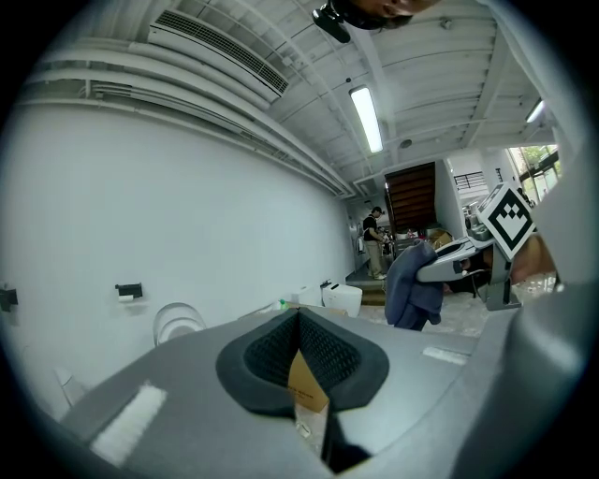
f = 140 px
| sensor-to-point at [226, 280] distance (metres) | 1.11 |
| nearer of the point at [225, 319] and the point at [246, 188] | point at [225, 319] |
| more distant of the point at [262, 259] / the point at [338, 218] | point at [338, 218] |
| distance from camera to the point at [339, 237] (metres) | 3.23 |
| the point at [284, 243] camera range (metres) | 1.76 |
